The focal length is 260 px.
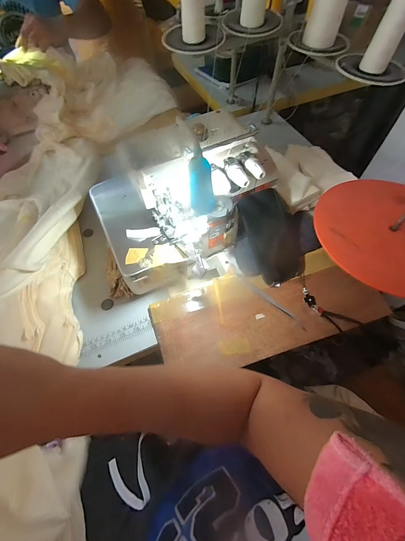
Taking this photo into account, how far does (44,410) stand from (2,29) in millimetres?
1316

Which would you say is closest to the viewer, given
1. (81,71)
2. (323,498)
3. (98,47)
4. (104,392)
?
(323,498)

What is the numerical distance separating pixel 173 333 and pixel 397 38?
0.609 metres

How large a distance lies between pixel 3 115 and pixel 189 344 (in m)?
0.824

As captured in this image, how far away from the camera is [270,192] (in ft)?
1.546

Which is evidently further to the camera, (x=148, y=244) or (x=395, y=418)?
(x=395, y=418)

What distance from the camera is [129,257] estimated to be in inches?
16.12

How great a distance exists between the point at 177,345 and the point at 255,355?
12.9 cm

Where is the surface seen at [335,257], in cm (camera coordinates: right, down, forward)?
(20.5, -2.1, 40.7)

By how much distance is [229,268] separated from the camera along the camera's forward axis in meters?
0.504

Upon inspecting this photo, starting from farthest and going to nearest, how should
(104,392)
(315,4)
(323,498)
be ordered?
(315,4) > (104,392) > (323,498)

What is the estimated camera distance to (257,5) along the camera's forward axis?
0.500 m

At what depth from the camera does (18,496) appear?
309mm

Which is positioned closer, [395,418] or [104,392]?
[104,392]

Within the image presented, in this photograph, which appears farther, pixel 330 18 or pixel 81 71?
pixel 81 71

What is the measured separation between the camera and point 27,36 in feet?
2.350

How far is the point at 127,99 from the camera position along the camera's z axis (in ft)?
2.645

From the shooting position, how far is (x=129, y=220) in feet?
1.464

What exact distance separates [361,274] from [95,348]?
1.435 ft

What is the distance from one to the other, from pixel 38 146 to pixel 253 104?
639 mm

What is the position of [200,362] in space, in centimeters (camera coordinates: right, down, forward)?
(-0.5, 14.9, 42.1)

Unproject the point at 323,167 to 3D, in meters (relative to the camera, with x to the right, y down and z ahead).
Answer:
(0.252, -0.215, 0.545)

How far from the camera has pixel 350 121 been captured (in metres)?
1.190
